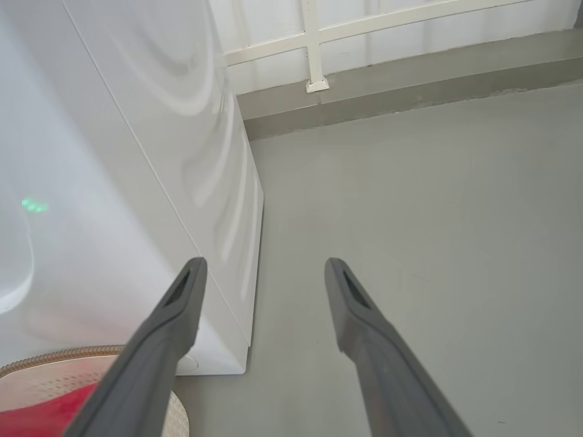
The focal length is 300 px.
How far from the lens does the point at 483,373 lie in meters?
0.389

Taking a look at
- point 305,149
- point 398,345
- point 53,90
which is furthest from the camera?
point 305,149

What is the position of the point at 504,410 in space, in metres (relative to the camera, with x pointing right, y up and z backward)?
(0.241, -0.218, -0.357)

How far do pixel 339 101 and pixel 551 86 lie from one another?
1.828ft

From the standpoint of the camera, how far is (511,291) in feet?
1.511

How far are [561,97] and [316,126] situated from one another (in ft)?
1.999

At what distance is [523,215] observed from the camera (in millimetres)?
557

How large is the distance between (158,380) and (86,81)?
191 mm

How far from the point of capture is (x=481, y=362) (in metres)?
0.399

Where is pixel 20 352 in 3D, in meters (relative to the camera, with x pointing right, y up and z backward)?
(-0.386, -0.194, -0.372)

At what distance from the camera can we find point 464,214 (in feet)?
1.908

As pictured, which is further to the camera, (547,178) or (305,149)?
(305,149)

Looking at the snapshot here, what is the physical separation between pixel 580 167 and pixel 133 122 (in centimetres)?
78.0

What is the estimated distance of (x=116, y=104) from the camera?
19.6 cm

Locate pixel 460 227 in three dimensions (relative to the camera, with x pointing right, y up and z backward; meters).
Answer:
(0.294, -0.017, -0.560)

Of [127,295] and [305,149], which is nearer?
[127,295]

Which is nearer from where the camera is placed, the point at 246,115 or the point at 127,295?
the point at 127,295

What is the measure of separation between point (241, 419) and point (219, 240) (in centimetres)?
24.1

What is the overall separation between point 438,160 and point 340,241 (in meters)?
0.314

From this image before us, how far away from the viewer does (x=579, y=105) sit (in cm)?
75.8

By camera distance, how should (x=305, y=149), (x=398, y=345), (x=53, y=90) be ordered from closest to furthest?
(x=398, y=345) → (x=53, y=90) → (x=305, y=149)

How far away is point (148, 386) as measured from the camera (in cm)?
5.7

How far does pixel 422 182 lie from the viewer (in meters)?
0.667
